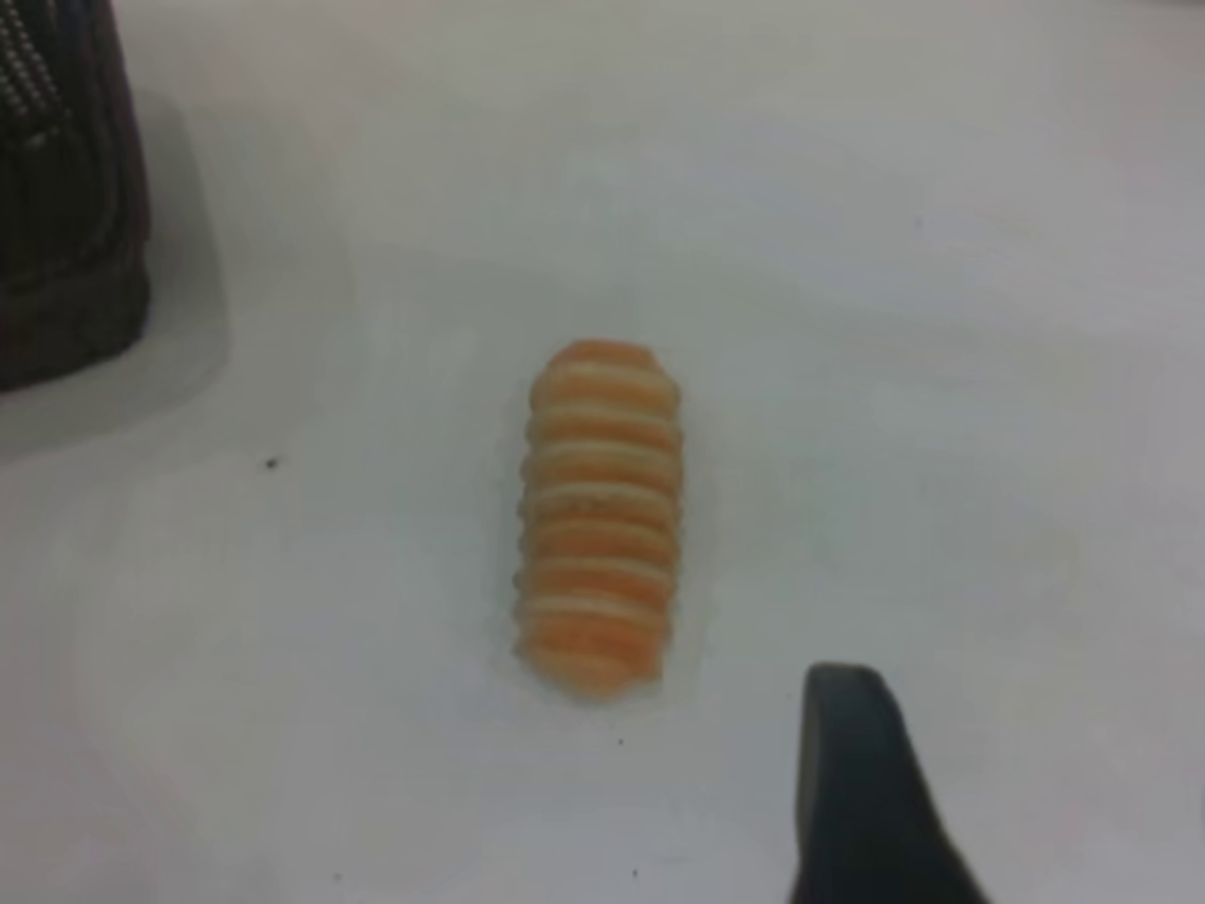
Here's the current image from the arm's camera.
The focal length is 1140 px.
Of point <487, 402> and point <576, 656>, point <576, 656> is higher.
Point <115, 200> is 8.4 centimeters above the table.
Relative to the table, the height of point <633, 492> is 4.0 centimeters.
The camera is 42.9 centimeters above the table.
